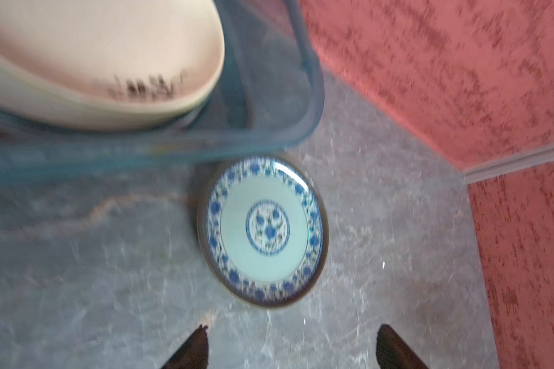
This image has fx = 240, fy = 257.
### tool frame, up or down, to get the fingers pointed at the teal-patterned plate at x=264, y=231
Move the gripper down.

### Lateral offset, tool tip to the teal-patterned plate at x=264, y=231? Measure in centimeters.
Close to 2.7 cm left.

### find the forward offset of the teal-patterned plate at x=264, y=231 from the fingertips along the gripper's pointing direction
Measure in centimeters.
It's 14.9 cm.

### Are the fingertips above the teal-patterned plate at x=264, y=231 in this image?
No.

